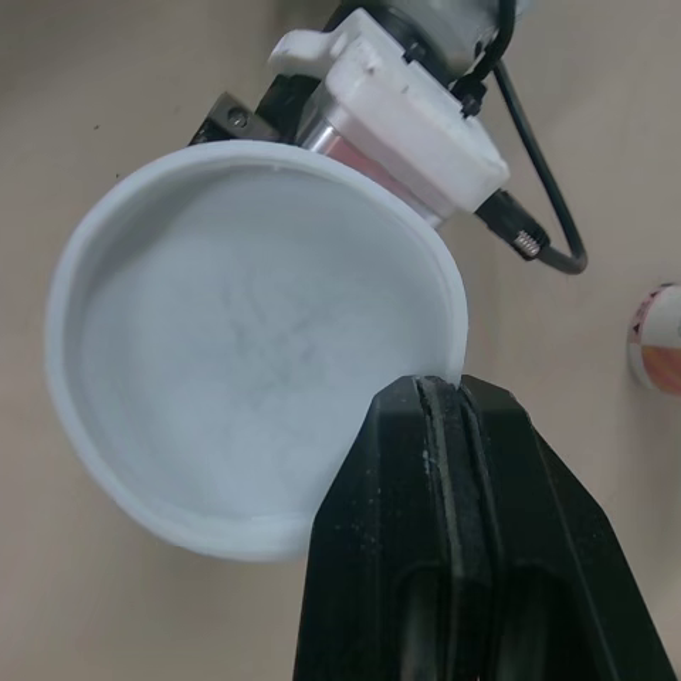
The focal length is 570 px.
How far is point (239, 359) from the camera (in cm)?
10.4
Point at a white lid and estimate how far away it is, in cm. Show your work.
Position in the image: (248, 287)
Edges: (101, 485), (375, 183)
Apparent size = sqrt((375 - 101)^2 + (485 - 183)^2) = 408 px
True size ≈ 6.6 cm
Depth = focal length * true size / apparent size = 570 * 6.6 / 408 = 9.2 cm
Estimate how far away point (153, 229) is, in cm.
9.2
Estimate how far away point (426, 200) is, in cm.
10.3
